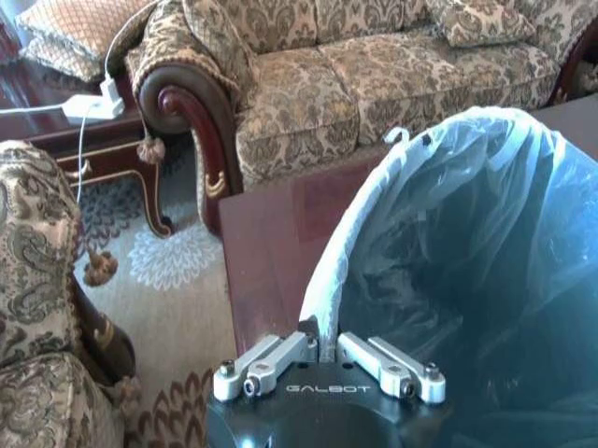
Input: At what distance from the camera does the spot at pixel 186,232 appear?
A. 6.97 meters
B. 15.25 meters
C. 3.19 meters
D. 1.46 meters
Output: D
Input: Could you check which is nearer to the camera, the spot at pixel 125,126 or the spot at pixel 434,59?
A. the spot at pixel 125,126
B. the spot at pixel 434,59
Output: A
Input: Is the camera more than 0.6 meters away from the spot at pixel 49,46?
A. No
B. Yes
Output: B
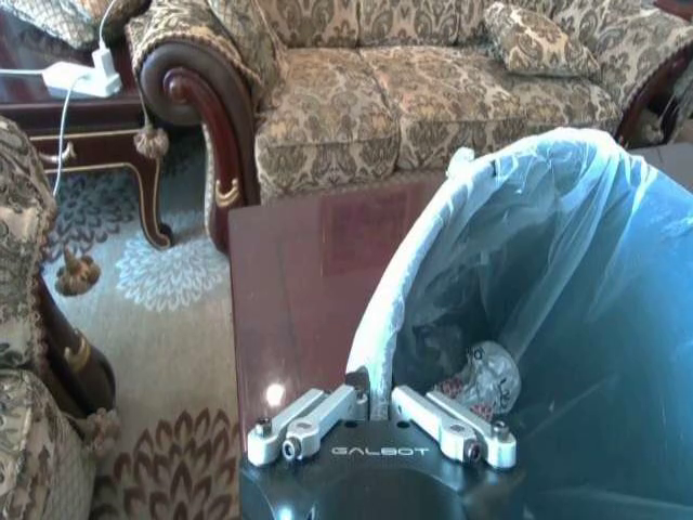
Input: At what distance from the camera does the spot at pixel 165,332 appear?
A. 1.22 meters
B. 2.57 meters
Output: A
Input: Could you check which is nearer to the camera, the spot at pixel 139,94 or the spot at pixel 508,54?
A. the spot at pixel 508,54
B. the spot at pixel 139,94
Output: B
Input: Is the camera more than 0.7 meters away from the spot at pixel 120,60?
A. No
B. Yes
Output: B
